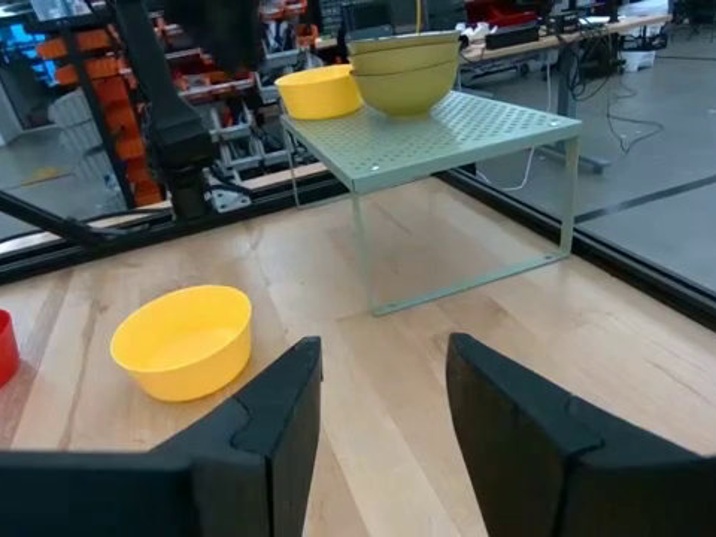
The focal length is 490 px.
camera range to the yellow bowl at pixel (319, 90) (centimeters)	56.5
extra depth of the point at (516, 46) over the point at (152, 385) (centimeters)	211.2
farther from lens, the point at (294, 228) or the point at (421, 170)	point at (294, 228)
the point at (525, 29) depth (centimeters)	253.7
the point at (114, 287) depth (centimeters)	57.7
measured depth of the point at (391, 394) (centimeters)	36.3
